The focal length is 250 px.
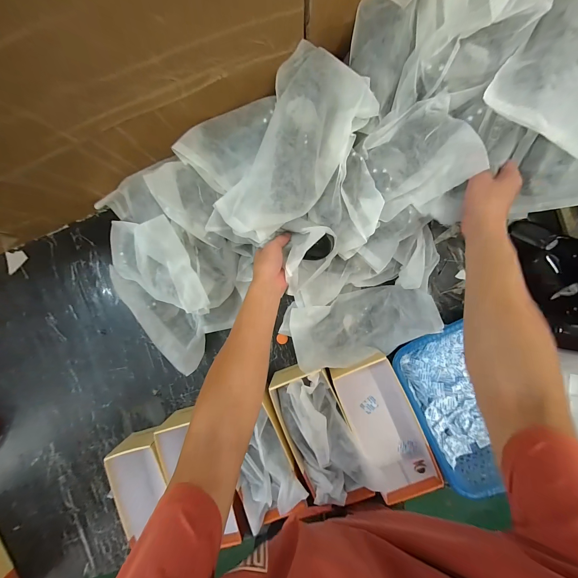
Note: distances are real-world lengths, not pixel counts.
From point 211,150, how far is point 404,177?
34.4 cm

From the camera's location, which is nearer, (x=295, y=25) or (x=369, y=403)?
(x=295, y=25)

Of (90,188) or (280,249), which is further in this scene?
(90,188)

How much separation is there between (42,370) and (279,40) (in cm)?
94.2

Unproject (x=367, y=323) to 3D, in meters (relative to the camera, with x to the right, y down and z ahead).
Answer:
(0.166, 0.073, 0.527)

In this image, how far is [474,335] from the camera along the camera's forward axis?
33.6cm

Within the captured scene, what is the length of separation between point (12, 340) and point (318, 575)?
894 millimetres

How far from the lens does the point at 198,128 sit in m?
0.440

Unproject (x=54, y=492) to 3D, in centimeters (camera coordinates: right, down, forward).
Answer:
(-63.9, 55.4, 68.2)

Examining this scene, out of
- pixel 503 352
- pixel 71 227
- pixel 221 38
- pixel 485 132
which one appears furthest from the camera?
pixel 71 227

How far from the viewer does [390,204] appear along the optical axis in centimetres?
44.6

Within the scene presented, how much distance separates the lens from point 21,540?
71.2 centimetres

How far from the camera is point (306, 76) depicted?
378 millimetres

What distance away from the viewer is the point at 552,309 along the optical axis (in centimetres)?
47.1

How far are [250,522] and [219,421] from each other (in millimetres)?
374

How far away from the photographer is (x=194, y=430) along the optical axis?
0.972ft

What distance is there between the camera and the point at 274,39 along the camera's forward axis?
35.8cm

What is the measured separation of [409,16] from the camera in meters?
0.347

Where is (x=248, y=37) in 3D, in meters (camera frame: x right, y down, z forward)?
(-0.056, -0.345, 0.343)

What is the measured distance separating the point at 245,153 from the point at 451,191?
0.363 m

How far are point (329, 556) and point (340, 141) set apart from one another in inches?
20.28

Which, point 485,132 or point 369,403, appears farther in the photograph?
point 369,403

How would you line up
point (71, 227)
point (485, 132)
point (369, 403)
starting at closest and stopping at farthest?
point (485, 132), point (369, 403), point (71, 227)
